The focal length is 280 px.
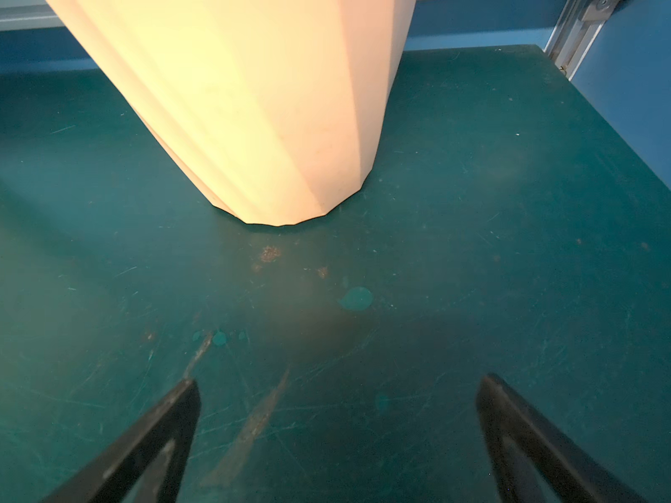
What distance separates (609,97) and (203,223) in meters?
0.429

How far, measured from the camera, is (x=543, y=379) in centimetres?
15.3

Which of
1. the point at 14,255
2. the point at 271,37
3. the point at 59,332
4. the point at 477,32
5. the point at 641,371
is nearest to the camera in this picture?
the point at 271,37

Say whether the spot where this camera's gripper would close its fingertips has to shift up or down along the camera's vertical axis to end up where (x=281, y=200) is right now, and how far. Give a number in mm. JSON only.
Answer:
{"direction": "up", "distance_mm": 76}

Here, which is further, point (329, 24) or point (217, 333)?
point (217, 333)

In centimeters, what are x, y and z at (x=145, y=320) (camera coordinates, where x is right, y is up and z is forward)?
(-12.0, -4.0, 17.6)

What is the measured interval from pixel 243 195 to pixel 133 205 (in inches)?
4.87

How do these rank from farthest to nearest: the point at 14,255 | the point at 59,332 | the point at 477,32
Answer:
the point at 477,32
the point at 14,255
the point at 59,332

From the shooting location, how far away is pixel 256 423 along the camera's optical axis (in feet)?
0.481

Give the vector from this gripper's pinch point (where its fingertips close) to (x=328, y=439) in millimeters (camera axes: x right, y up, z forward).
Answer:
(0, -40, 45)

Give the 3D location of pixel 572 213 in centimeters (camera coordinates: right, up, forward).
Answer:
(17.0, 2.6, 20.7)

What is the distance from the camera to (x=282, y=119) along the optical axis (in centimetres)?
12.8

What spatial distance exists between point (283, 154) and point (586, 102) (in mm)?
314

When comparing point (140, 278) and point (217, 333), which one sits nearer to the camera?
point (217, 333)

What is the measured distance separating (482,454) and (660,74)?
0.351 metres

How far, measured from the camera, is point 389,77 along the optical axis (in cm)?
14.3

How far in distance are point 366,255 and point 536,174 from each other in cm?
15.6

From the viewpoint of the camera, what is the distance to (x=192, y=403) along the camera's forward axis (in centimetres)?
9.6

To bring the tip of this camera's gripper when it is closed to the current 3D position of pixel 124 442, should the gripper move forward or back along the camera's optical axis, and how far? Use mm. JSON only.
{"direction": "back", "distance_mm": 29}

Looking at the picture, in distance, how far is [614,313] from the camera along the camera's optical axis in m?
0.169

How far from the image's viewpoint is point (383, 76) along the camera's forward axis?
137 mm

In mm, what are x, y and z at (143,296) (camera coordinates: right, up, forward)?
(-127, -28, 184)

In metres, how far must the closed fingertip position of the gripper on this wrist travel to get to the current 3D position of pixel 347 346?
0.068

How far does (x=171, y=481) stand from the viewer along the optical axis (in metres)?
0.085

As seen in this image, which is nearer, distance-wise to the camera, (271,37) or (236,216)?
(271,37)

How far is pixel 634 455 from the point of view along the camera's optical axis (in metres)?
0.136

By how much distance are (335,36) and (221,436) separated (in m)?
0.179
